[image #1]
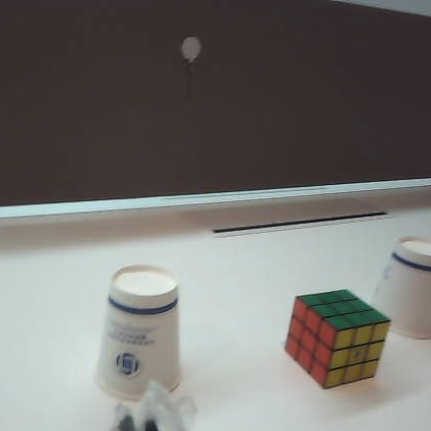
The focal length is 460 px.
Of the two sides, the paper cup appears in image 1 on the right.
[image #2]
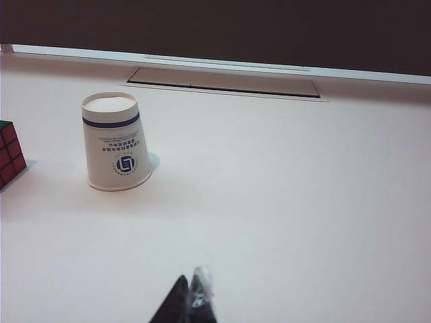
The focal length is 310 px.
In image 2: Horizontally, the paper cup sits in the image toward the left.
